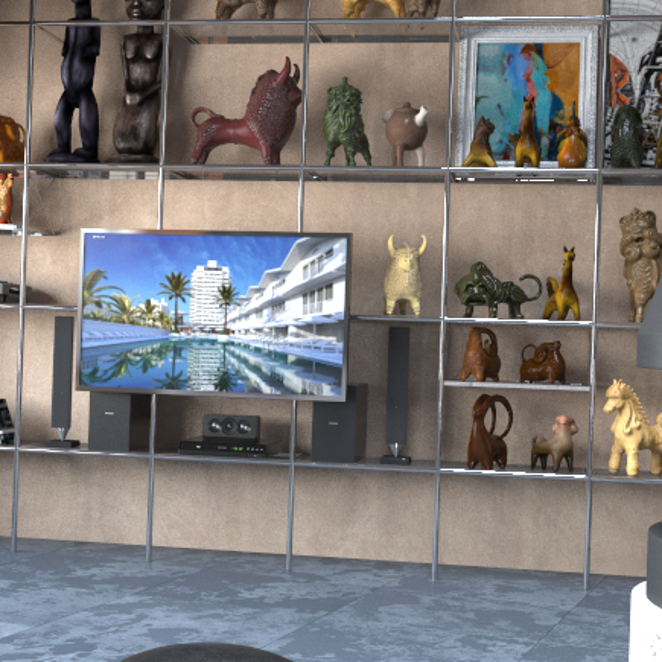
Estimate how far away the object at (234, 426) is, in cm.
543.2
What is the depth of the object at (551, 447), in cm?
516.4
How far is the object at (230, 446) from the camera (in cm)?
543.6
